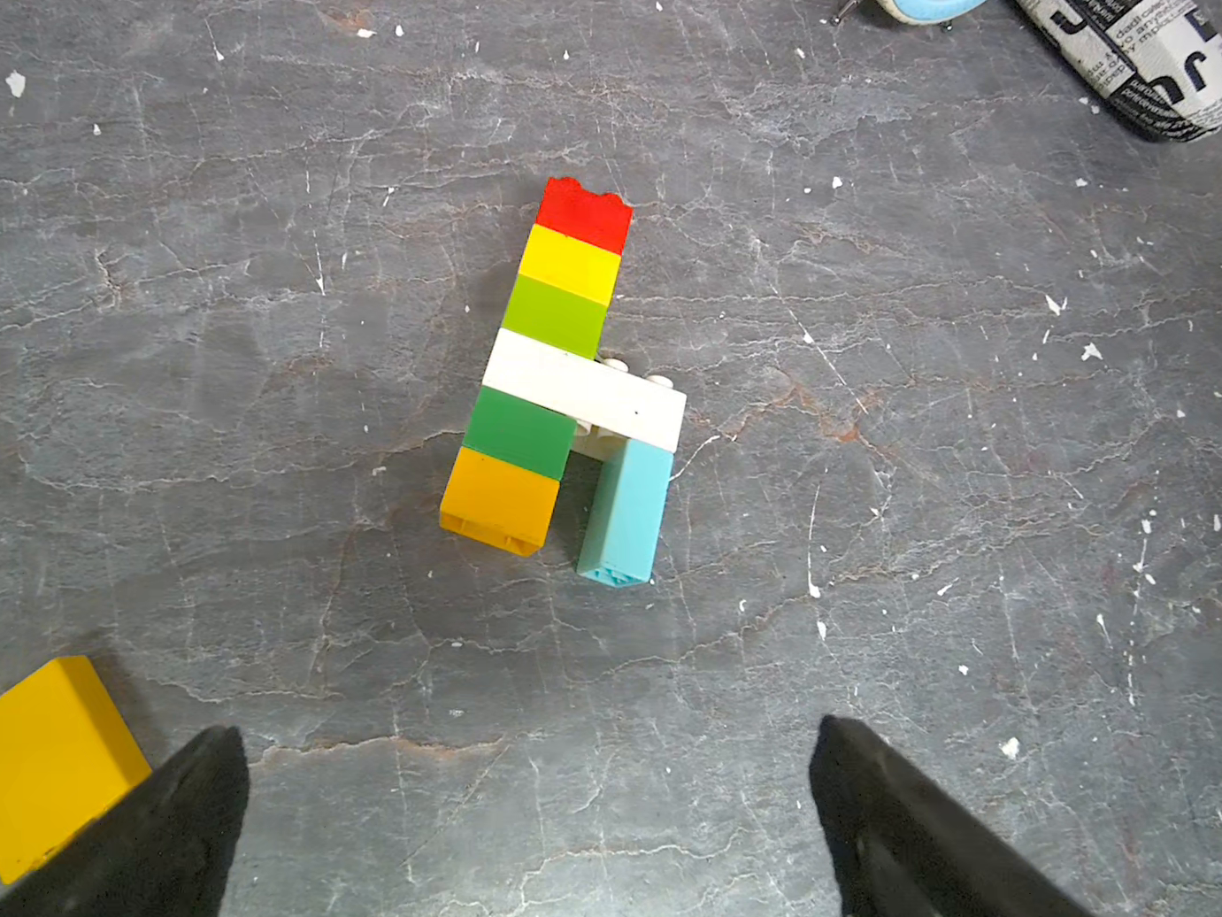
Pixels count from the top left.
For the green brick at pixel [517, 433] to have a smaller x coordinate than the lego brick at pixel [39, 760], which way must the x-axis increase across the image: left or right? Answer in JSON.
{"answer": "left"}
A lid slides in horizontally and hides the green brick at pixel [517, 433] only after hiding the lego brick at pixel [39, 760]. From which side of the image does it enter: left or right? Answer in JSON.
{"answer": "left"}
